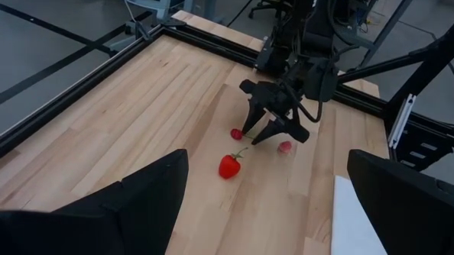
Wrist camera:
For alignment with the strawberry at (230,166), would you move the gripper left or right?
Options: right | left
left
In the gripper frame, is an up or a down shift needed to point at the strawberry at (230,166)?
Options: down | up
down
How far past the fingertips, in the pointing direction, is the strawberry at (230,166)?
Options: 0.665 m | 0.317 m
0.317 m
